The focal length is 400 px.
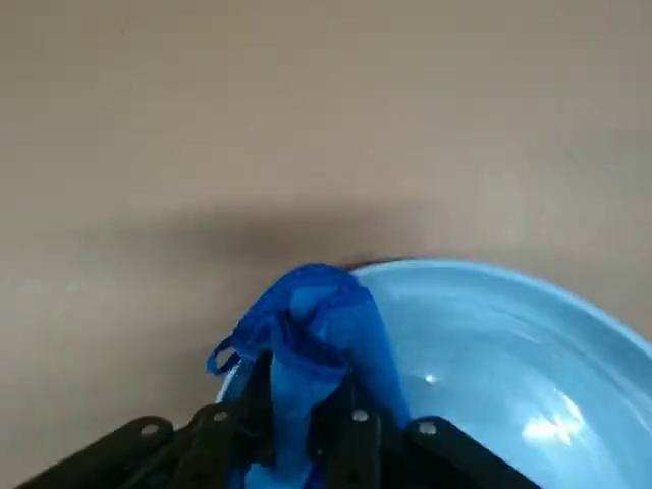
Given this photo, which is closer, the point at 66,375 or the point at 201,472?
the point at 201,472

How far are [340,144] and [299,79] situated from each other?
3.5 centimetres

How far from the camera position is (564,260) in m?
0.172

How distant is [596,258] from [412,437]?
0.132 meters

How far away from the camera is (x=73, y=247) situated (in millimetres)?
190

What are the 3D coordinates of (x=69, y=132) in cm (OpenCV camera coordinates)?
(-12.5, -5.6, 18.8)

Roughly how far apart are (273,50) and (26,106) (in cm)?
12.4

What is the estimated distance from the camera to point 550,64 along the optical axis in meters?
0.169

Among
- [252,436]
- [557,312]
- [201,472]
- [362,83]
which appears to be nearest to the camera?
[201,472]

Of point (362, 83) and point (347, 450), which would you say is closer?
point (347, 450)

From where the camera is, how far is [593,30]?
0.549 feet

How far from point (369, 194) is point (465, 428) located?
111mm

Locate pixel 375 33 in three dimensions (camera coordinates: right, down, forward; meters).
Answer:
(0.021, -0.096, 0.175)

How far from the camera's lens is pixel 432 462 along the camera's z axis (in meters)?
0.087

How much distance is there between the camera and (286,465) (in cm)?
11.2

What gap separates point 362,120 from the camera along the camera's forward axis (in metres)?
0.177

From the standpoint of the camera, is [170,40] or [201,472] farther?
[170,40]

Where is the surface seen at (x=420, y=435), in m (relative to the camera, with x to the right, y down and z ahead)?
(0.021, 0.044, 0.091)

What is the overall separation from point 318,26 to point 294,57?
1.7 centimetres

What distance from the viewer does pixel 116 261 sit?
0.189 meters

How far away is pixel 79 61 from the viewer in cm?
18.7

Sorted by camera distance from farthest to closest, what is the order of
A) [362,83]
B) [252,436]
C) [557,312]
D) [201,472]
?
1. [362,83]
2. [557,312]
3. [252,436]
4. [201,472]

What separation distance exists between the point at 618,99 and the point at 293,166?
143 mm
